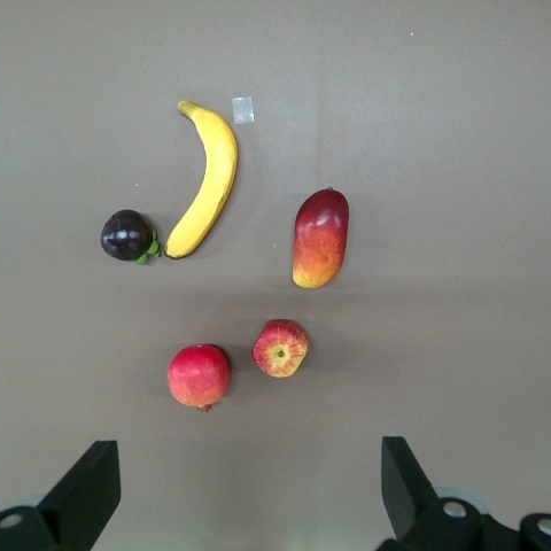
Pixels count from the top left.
Input: Which direction, right or left, do you sweep the banana to get it farther from the gripper, as the camera sees it?
[1] left
[2] right
Output: 1
Input: If the image is revealed gradually from the bottom up, which of the banana or the apple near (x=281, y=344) appears last?
[1] the apple
[2] the banana
Output: 2
Input: If the gripper moved right, as seen from its wrist camera, would that carry it toward the banana?
[1] no
[2] yes
Output: 1
